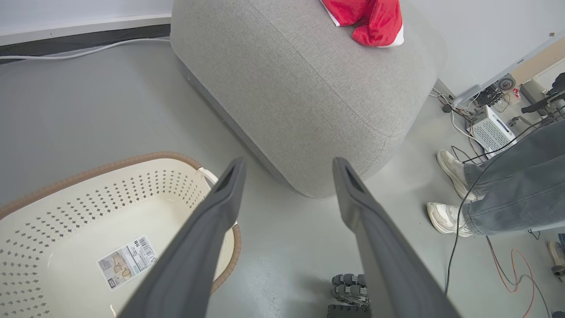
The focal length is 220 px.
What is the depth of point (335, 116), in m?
0.358
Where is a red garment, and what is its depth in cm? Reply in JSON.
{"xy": [379, 32], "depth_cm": 39.4}
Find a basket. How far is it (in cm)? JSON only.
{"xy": [73, 228], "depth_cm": 33.9}
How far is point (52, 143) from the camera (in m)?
0.398
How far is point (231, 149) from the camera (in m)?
0.579
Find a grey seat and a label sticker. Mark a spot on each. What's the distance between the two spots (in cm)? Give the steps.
Grey seat: pixel (318, 96), depth ≈ 36.0 cm
Label sticker: pixel (132, 259), depth ≈ 38.5 cm
Difference in the image plane ≈ 43.8 cm
Depth difference = 38.5 - 36.0 = 2.5 cm
Straight-line distance = sqrt(difference in the image plane^2 + depth difference^2) = sqrt(43.8^2 + 2.5^2) = 43.9 cm
